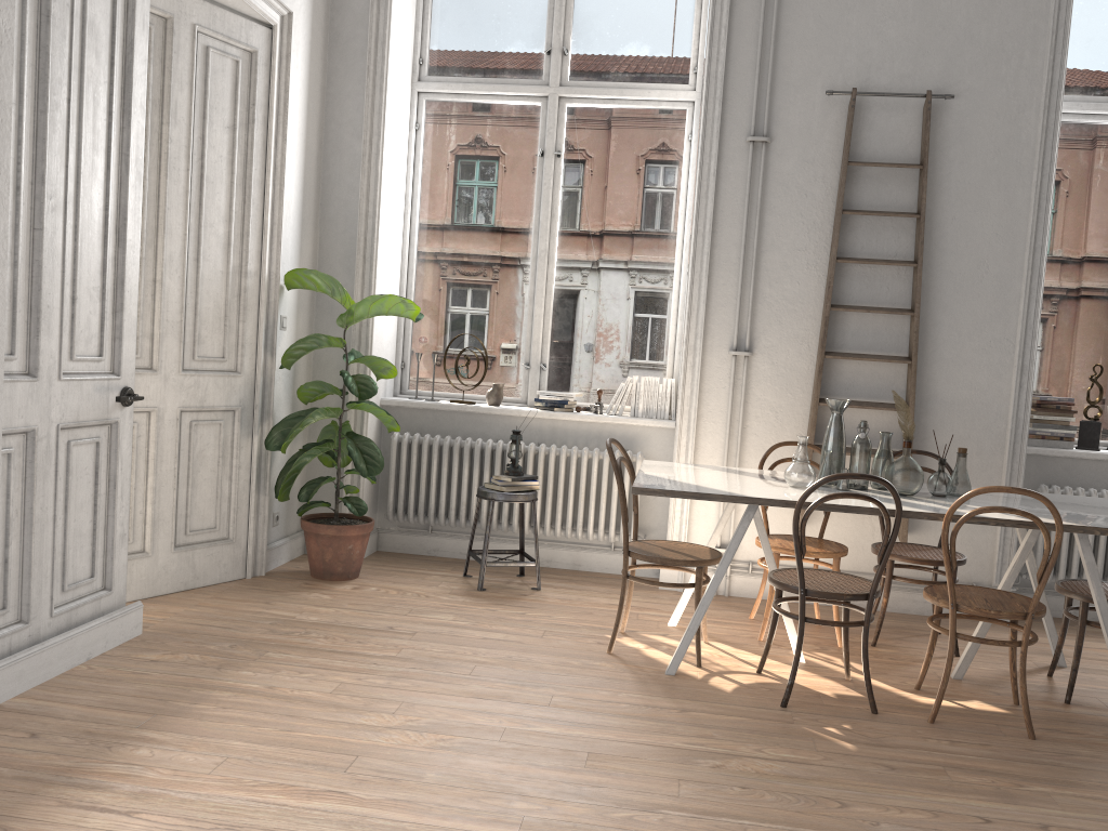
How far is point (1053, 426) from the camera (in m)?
5.43
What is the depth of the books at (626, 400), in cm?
575.8
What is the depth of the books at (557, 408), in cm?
580.7
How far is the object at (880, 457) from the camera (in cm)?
425.6
